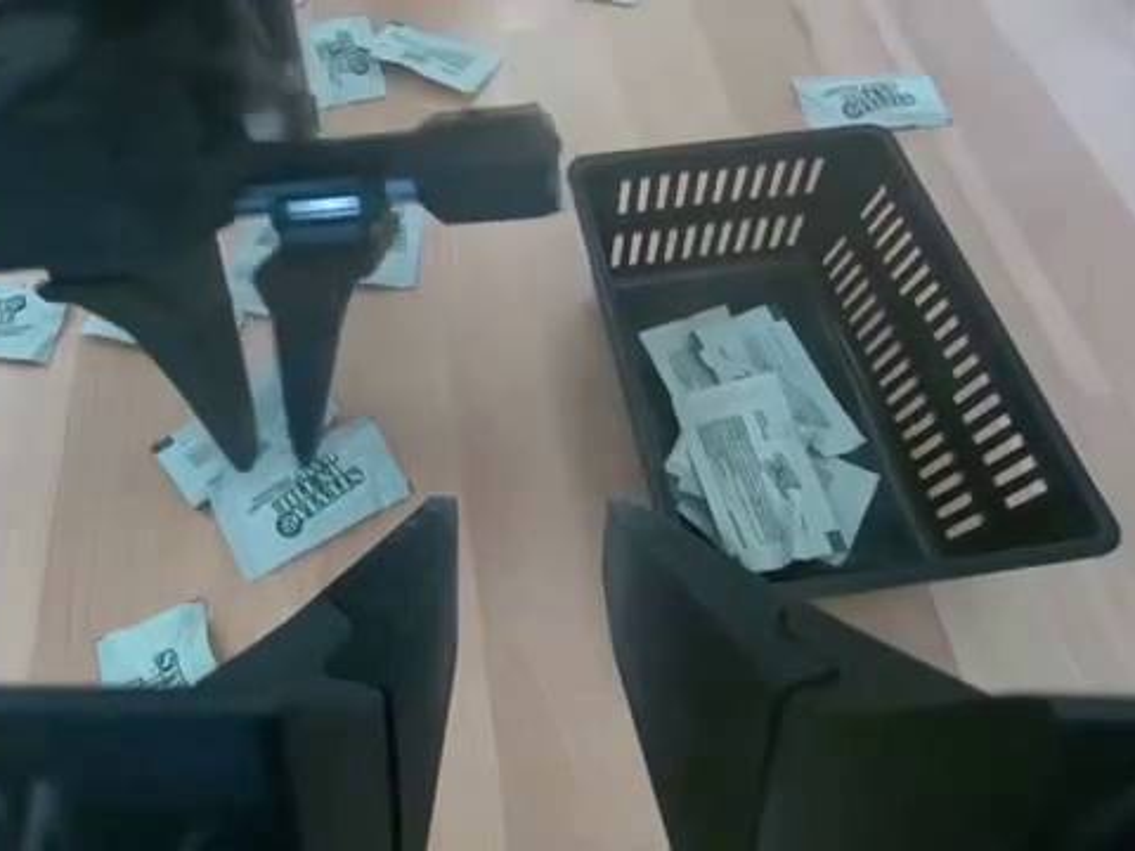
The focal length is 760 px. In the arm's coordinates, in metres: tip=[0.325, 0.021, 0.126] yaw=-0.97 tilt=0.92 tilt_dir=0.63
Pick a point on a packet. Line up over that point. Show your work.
Packet: at (315, 502)
Spot straight below the gripper: (518, 739)
Offset right in the picture ~ -0.066 m
Offset up in the picture ~ 0.077 m
Picture right, in the arm's axes = (cos(yaw), sin(yaw)) = (cos(-0.97), sin(-0.97)) = (0.565, -0.825)
Picture up, in the arm's axes = (-sin(yaw), cos(yaw)) = (0.825, 0.565)
Move = offset right * picture right + offset up * picture up = -0.066 * (0.565, -0.825) + 0.077 * (0.825, 0.565) = (0.026, 0.098) m
Goal = tip + move = (0.325, 0.021) + (0.026, 0.098) = (0.351, 0.119) m
Distance to move = sqrt(0.026**2 + 0.098**2) = 0.101 m
Lined up before moving (within 0.02 m)? 0.101 >= 0.02, so no
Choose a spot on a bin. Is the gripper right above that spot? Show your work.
Bin: at (935, 308)
Spot straight below the gripper: (518, 739)
Offset right in the picture ~ 0.138 m
Offset up in the picture ~ 0.120 m
Picture right, in the arm's axes = (cos(yaw), sin(yaw)) = (cos(-0.97), sin(-0.97)) = (0.565, -0.825)
Picture up, in the arm's axes = (-sin(yaw), cos(yaw)) = (0.825, 0.565)
Move = offset right * picture right + offset up * picture up = 0.138 * (0.565, -0.825) + 0.120 * (0.825, 0.565) = (0.177, -0.046) m
Goal = tip + move = (0.325, 0.021) + (0.177, -0.046) = (0.502, -0.025) m
Distance to move = sqrt(0.177**2 + (-0.046)**2) = 0.183 m
Lined up (within 0.02 m)? 0.183 >= 0.02, so no
